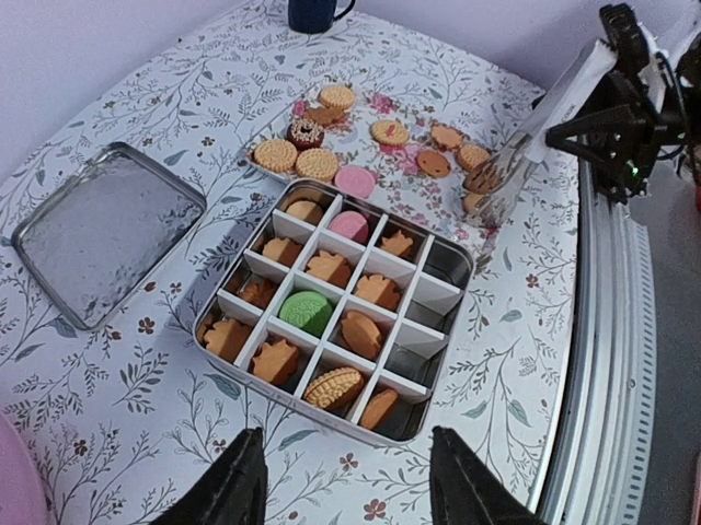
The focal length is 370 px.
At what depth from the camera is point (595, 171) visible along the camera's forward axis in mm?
498

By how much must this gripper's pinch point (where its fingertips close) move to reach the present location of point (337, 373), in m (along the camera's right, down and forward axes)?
(-0.007, 0.030, 0.162)

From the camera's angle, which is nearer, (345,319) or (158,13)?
(345,319)

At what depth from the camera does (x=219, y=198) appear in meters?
0.38

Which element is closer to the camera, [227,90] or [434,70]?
[227,90]

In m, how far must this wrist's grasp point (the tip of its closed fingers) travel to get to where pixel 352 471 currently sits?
0.21

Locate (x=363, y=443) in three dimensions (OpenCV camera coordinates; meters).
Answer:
(0.013, 0.151, 0.277)

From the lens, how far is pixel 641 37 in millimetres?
178

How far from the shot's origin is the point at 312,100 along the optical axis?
481 mm

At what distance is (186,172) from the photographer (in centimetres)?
39.1

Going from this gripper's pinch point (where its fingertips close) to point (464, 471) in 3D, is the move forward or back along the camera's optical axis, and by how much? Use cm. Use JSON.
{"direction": "back", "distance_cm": 2.6}

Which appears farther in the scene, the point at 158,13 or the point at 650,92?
the point at 158,13

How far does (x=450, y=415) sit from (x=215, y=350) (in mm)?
205

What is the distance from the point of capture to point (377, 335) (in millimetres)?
284

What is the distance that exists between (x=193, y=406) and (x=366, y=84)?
48.2cm

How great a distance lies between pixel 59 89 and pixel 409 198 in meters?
0.50

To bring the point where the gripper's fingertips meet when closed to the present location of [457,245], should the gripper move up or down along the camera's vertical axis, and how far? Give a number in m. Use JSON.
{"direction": "up", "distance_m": 0.062}

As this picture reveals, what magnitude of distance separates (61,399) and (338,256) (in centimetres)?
28.7

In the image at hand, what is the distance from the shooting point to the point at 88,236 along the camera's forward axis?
329 mm

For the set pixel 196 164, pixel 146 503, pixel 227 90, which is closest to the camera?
pixel 146 503

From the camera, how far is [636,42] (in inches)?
7.17

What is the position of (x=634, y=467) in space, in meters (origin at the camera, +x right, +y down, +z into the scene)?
(0.314, 0.230, 0.278)

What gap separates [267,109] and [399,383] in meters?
0.38

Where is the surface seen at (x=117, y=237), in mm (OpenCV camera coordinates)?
(-235, -20, 334)

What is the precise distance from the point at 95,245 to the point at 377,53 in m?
0.53

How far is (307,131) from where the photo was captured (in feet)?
1.39

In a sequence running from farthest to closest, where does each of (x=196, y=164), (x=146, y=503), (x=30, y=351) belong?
(x=196, y=164) → (x=30, y=351) → (x=146, y=503)
